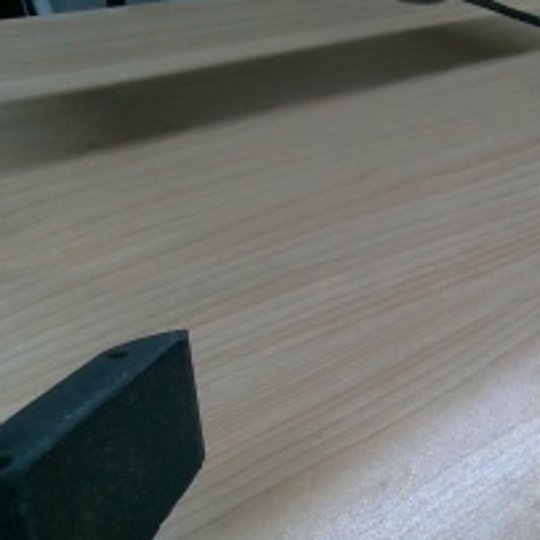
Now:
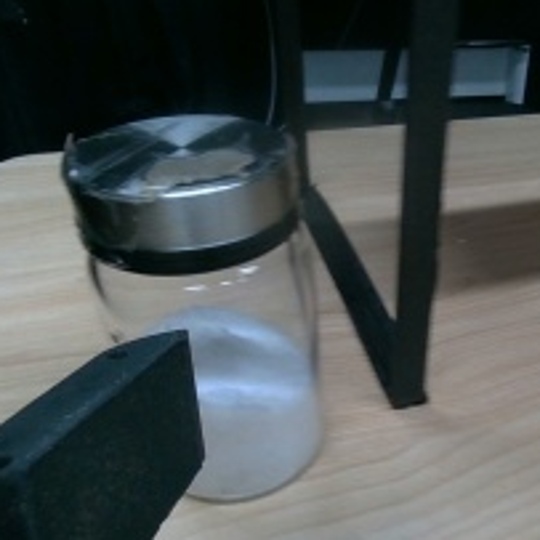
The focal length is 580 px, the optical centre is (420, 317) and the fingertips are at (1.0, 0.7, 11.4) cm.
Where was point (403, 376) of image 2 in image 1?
out of view
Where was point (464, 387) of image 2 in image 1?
[39, 241]
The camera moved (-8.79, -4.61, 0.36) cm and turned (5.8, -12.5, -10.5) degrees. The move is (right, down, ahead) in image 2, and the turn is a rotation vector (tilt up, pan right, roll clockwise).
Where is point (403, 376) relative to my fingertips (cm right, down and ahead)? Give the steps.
In image 1: out of view, so can't triangulate
Depth ~ 18.2 cm
Right of the camera = (x - centre x) * depth / focal length = (403 - 420) * 18.2 / 580 = -0.5 cm
Down from the camera = (y - centre y) * depth / focal length = (376 - 317) * 18.2 / 580 = 1.9 cm
From the fingertips = (right, down, depth) - fingertips = (-0.5, 1.9, 18.2) - (1.0, 0.7, 11.4) = (-1.5, 1.2, 6.8) cm
Would the fingertips close on that exact spot? no
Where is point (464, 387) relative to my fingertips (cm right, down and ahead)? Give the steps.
In image 1: (39, 241)
Lens distortion: small
Without the rotation = (39, 241) rotated by (-5.8, 12.5, 10.5) degrees = (215, 255)
Shift in x = 215 - 464 = -249 px
Pixels from centre = 215 - 420 = -205 px
Depth = (focal length * move right - pixels from centre * move ahead) / shift = (580 * (-8.79) - (-205) * 0.36) / (-249) = (-5098.2 - (-73.8)) / (-249) = -5024.4 / (-249) = 20.2 cm
Right of the camera = (x - centre x) * depth / focal length = (464 - 420) * 20.2 / 580 = 1.5 cm
Down from the camera = (y - centre y) * depth / focal length = (387 - 317) * 20.2 / 580 = 2.4 cm
From the fingertips = (right, down, depth) - fingertips = (1.5, 2.4, 20.2) - (1.0, 0.7, 11.4) = (0.5, 1.7, 8.8) cm
Would the fingertips close on that exact spot? no
